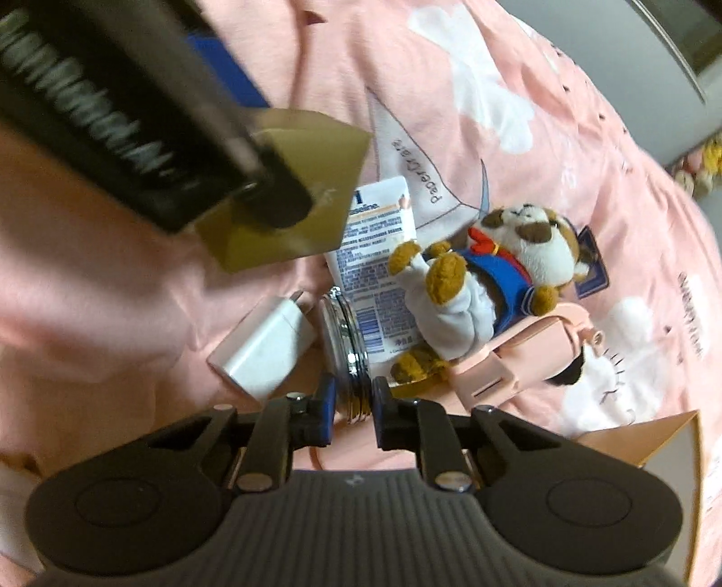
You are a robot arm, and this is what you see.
1. In a horizontally flipped copy of this image, which side of the white tube would the white charger be on, left or right?
Right.
2. Which side of the white tube is the inner side, facing the white charger, in the image, right or left?
Left.
